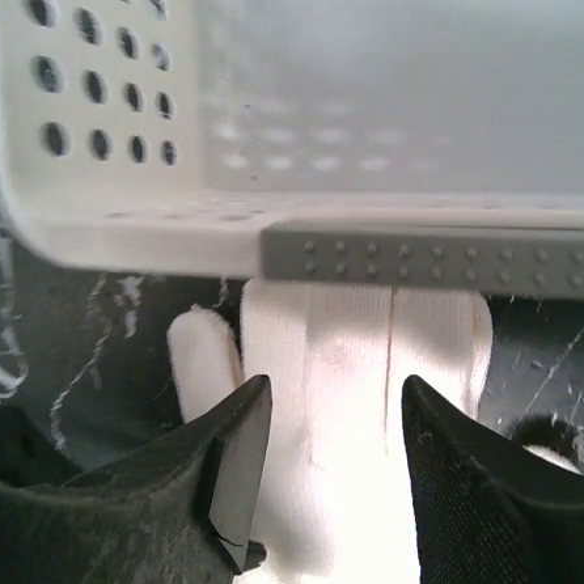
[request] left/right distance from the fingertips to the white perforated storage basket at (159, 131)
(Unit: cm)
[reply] 5.8 left
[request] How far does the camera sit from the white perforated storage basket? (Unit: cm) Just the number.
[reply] 16.4
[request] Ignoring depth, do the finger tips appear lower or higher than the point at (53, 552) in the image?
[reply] higher
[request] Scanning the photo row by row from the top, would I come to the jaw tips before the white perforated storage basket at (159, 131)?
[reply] no
